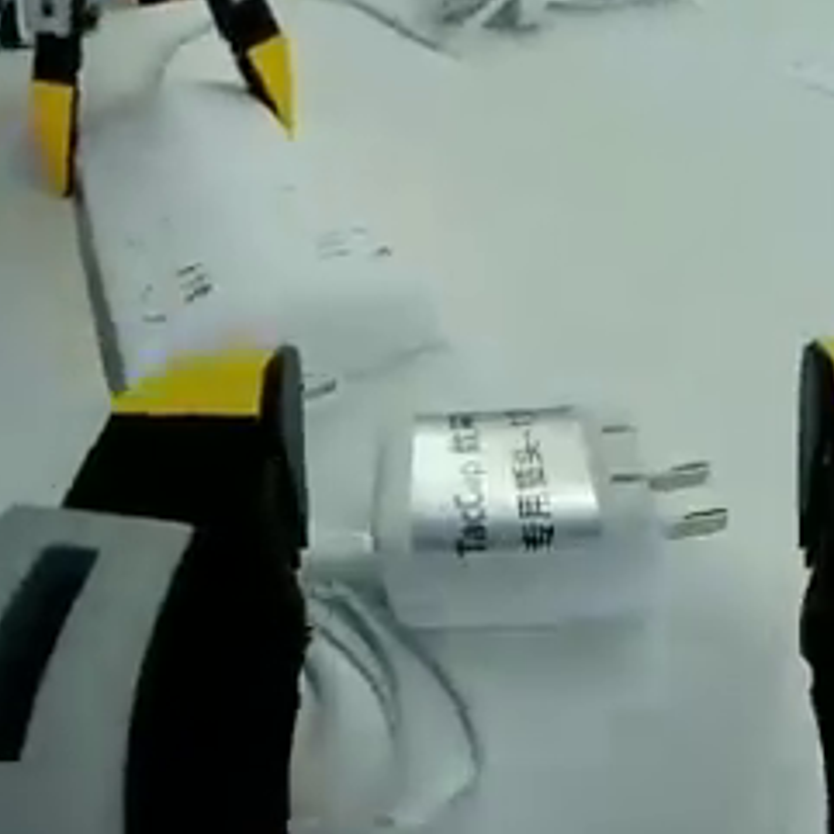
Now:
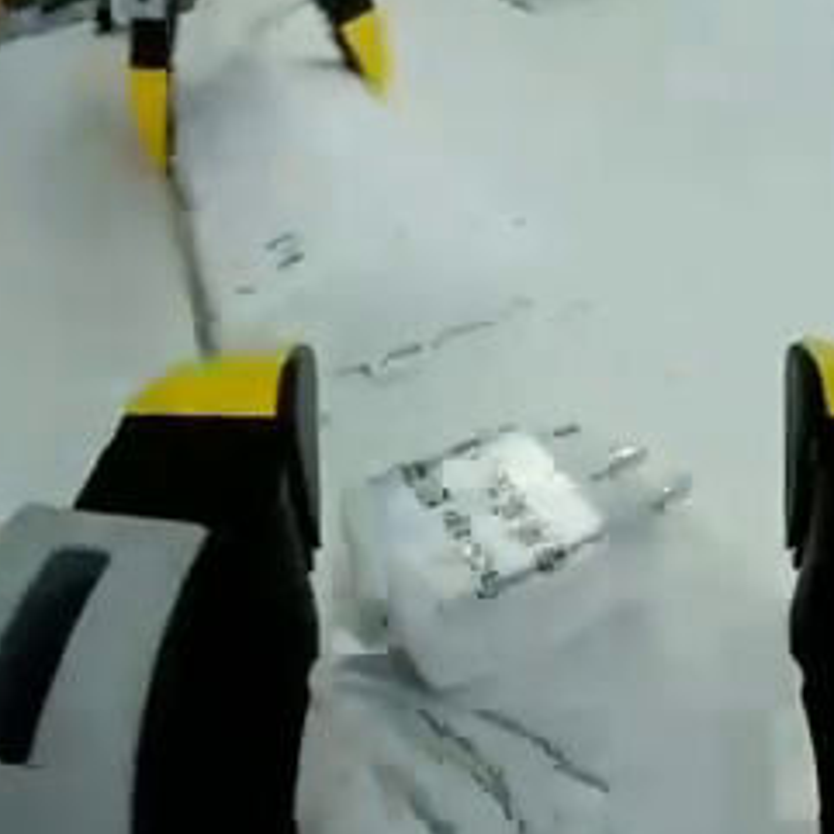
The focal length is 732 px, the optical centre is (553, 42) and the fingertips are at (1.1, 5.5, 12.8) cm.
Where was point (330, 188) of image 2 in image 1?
[240, 217]
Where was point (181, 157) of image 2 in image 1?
[85, 179]
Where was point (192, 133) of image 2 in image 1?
[95, 155]
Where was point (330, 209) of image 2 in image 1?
[240, 238]
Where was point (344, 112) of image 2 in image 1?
[252, 140]
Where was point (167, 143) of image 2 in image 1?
[71, 164]
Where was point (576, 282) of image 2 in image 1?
[491, 322]
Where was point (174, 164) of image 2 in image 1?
[78, 185]
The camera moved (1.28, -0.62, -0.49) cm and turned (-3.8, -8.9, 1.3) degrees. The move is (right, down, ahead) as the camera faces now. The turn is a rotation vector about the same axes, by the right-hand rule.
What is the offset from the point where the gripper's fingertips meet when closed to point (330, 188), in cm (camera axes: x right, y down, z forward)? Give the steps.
In image 1: (240, 217)
Lens distortion: too large to triangulate
Estimated depth ≈ 22.9 cm
Right of the camera ≈ -7.3 cm
Down from the camera ≈ 4.8 cm
Offset = (right, down, depth) - fingertips = (-7.3, 4.8, 22.9) - (1.1, 5.5, 12.8) = (-8.4, -0.7, 10.1) cm
Between the fingers? no
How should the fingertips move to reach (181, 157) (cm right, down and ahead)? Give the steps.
In image 1: (85, 179)
Lens distortion: too large to triangulate
Estimated depth ≈ 27.8 cm
Right of the camera ≈ -15.7 cm
Down from the camera ≈ 4.8 cm
Offset = (right, down, depth) - fingertips = (-15.7, 4.8, 27.8) - (1.1, 5.5, 12.8) = (-16.8, -0.7, 15.0) cm
Between the fingers? no
